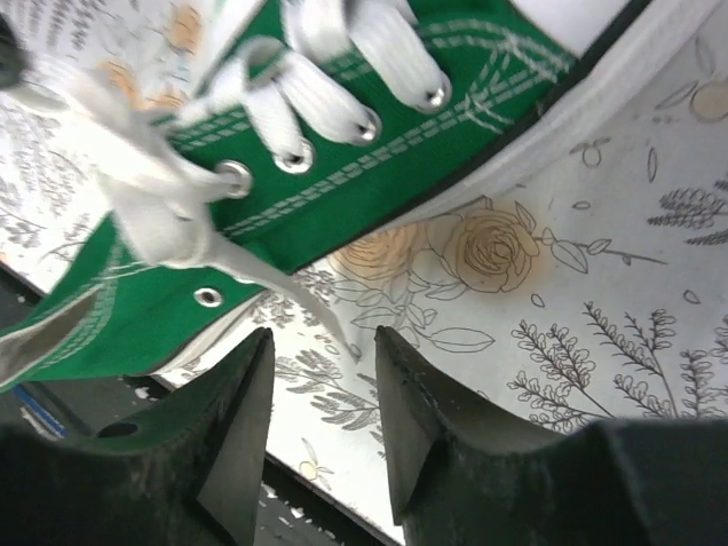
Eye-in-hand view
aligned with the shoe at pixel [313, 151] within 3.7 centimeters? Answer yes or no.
no
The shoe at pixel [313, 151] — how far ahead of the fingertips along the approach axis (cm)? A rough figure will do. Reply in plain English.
2 centimeters from the fingertips.
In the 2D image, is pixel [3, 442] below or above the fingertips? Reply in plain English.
Pixel [3, 442] appears below the fingertips in the 2D image.
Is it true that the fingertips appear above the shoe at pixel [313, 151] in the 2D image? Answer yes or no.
No.
